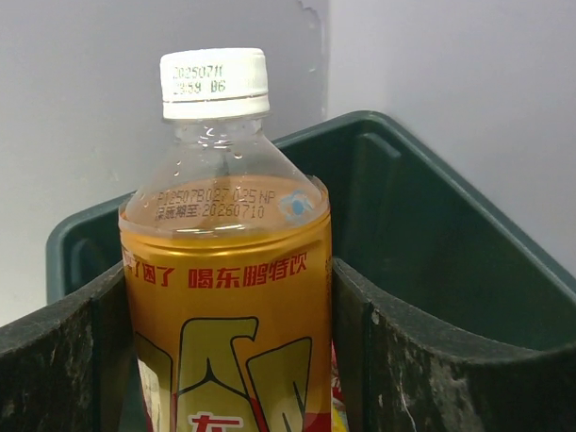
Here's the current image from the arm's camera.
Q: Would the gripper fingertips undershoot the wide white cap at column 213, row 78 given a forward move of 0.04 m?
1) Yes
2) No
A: 2)
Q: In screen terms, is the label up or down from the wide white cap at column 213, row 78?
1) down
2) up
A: 1)
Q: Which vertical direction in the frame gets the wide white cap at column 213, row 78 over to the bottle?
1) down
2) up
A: 1)
